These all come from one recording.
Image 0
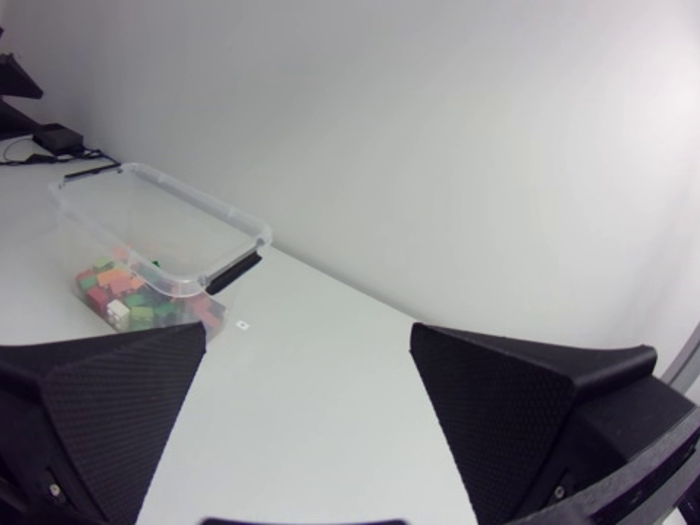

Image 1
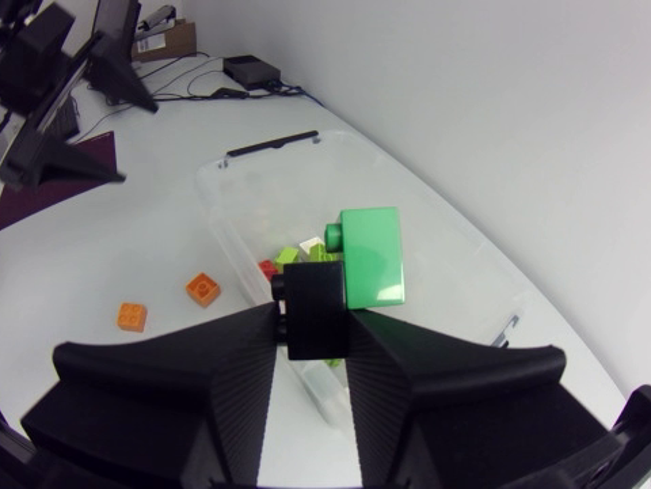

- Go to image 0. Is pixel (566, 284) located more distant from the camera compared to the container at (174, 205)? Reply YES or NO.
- YES
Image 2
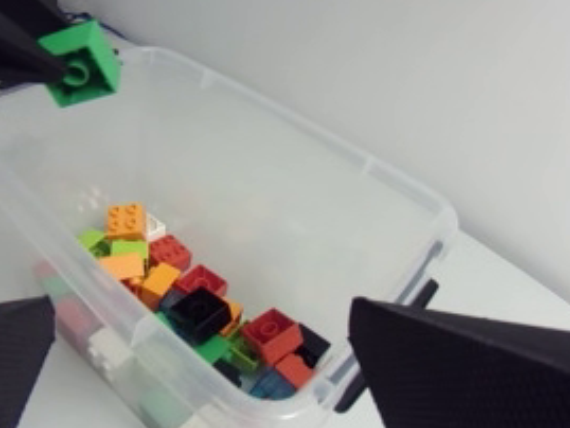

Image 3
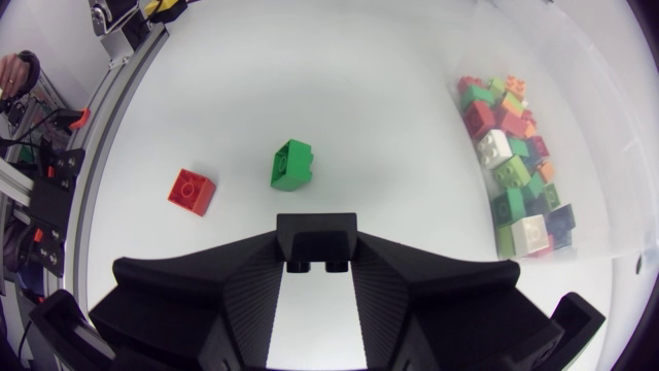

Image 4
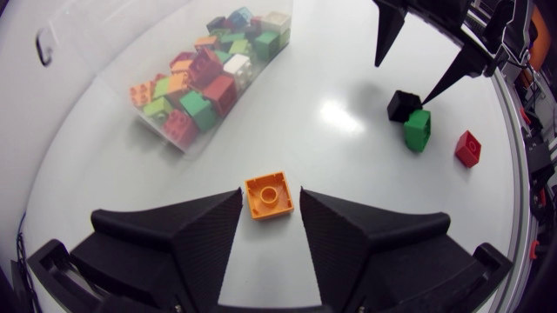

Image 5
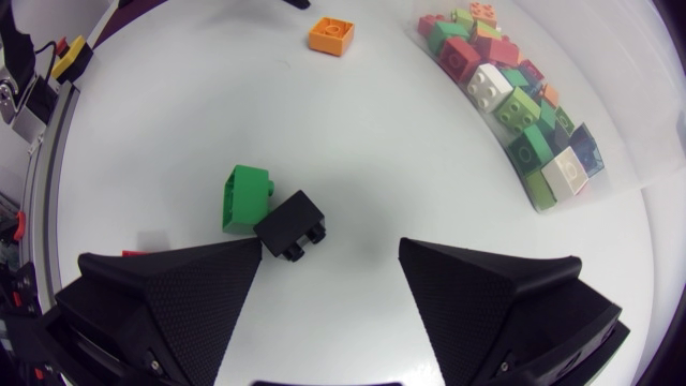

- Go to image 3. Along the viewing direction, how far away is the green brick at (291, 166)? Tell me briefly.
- Roughly 17.4 cm from the viewpoint.
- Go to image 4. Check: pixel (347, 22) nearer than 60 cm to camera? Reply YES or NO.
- YES
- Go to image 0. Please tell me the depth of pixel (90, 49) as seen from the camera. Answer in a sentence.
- It's 68.9 cm away.
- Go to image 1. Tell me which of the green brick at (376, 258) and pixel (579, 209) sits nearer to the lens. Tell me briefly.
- The green brick at (376, 258), I think.
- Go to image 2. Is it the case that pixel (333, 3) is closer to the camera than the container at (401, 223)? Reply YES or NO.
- NO
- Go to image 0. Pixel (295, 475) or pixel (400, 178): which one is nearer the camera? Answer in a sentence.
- Pixel (295, 475) is closest.
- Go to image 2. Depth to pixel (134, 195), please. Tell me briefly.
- Roughly 42.7 cm.
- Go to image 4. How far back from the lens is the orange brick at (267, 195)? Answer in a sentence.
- The orange brick at (267, 195) sits about 15.1 cm away.
